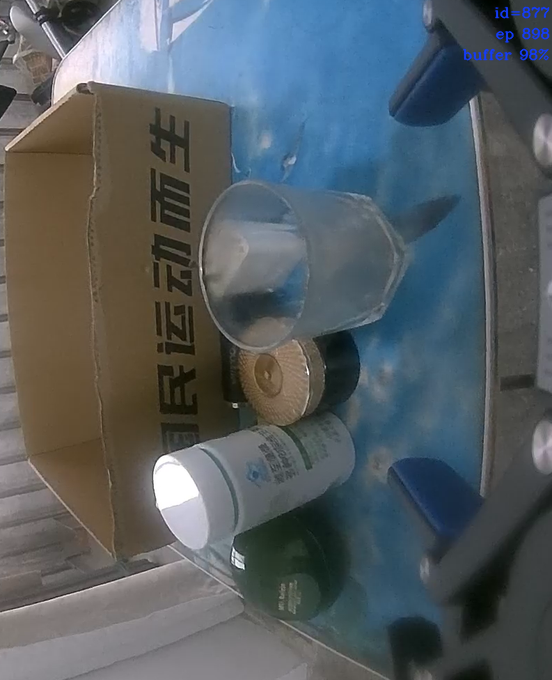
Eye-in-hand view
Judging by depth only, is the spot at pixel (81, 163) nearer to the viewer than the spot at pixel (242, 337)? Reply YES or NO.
NO
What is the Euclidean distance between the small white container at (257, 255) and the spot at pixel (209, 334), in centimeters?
11.0 cm
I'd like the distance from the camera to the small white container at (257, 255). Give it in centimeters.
26.8 cm
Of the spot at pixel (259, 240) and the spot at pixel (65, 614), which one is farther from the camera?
the spot at pixel (65, 614)
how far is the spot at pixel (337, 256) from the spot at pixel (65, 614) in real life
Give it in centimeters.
122.8 cm
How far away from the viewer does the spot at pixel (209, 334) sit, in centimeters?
36.3 cm
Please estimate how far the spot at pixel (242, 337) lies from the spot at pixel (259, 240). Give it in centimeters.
5.2 cm
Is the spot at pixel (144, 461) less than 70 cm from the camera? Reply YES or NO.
YES
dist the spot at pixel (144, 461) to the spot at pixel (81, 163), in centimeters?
32.5 cm
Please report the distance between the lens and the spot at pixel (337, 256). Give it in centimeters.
22.8 cm
